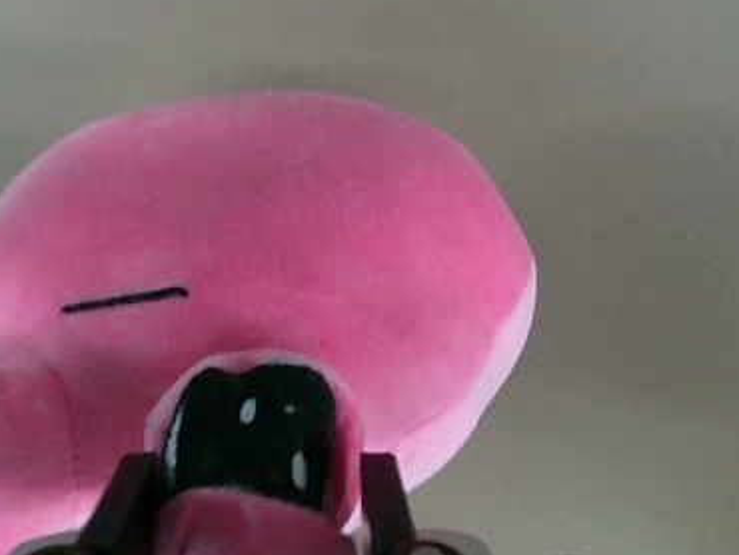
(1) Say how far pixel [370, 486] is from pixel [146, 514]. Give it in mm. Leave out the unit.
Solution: 43
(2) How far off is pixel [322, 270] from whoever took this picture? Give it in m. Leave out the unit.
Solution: 0.209
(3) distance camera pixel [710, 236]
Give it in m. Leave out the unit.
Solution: 0.473
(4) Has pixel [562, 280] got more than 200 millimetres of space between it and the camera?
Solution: yes
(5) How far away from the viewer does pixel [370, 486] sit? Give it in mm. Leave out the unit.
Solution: 147
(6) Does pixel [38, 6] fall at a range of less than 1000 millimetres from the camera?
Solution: yes
